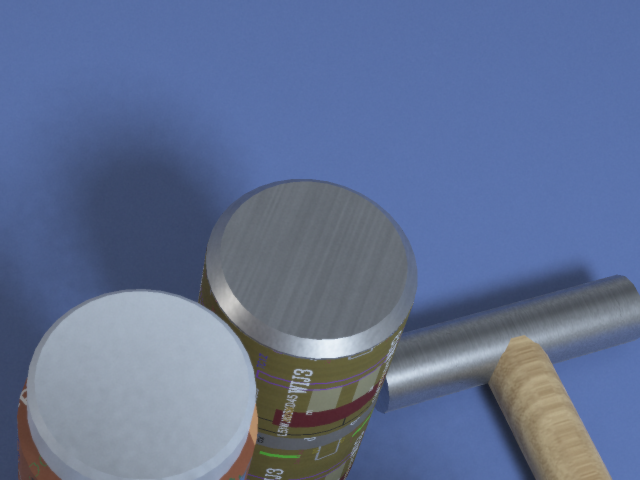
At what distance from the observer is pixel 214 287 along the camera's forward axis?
1.552ft

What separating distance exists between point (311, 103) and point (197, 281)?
4.14 inches

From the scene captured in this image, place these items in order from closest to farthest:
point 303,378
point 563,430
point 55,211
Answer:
point 303,378
point 563,430
point 55,211

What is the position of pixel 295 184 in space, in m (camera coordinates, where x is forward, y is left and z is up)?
(0.495, 0.008, 0.018)

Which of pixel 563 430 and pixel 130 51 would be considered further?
pixel 130 51

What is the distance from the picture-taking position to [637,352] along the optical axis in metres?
0.627

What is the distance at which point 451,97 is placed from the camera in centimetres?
68.7

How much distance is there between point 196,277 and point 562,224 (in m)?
0.157

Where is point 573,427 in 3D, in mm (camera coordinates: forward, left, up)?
(574, -93, -68)

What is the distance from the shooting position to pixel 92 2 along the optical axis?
687 mm

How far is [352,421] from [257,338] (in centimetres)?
6.4

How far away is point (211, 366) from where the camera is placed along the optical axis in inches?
16.48

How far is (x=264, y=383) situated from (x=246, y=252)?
1.61 inches

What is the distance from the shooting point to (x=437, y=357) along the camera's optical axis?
58.1 centimetres

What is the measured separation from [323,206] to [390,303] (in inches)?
1.56

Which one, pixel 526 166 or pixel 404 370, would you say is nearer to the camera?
pixel 404 370

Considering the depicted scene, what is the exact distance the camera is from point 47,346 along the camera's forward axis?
415 millimetres

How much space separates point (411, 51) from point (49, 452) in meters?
0.345

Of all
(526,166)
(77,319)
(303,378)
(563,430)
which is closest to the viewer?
(77,319)

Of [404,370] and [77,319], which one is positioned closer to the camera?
[77,319]

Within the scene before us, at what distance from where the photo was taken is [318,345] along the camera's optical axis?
1.525 ft

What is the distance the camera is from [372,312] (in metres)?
0.473

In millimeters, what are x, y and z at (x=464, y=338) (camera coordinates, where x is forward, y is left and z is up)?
(586, -54, -37)
